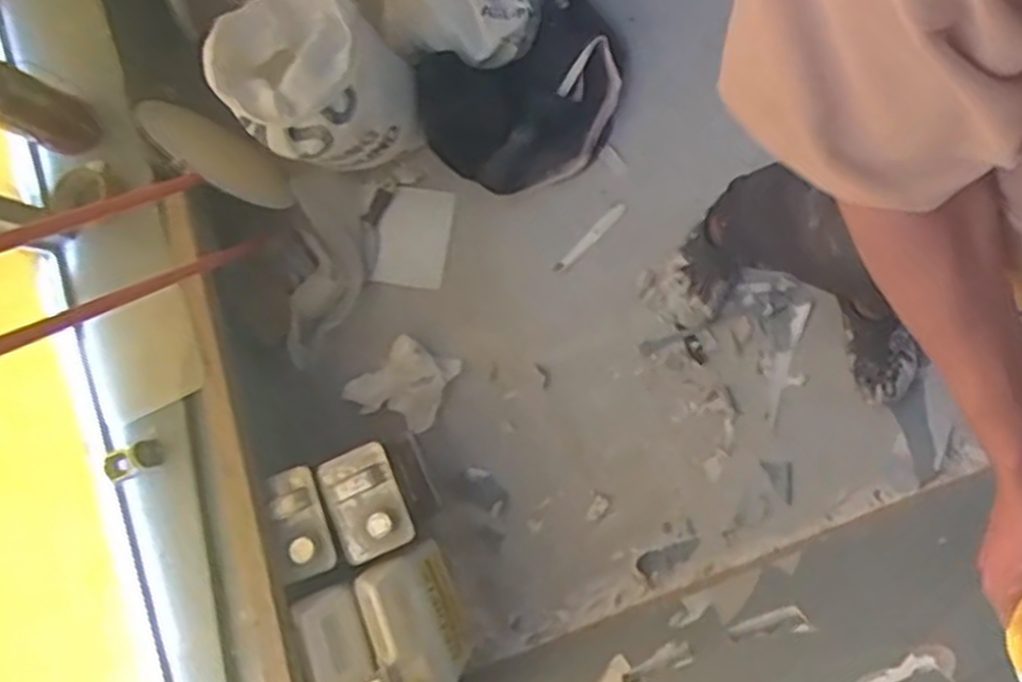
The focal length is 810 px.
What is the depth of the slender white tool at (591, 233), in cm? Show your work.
Opposite edges: (557, 272), (625, 204)
Physical size across the line of sight ≈ 18.2 cm
Size in pixels = √((625 - 557)² + (272 - 204)²) = 96 px
Distance = focal length · physical size / size in pixels = 810 · 18.2 / 96 = 153.6 cm
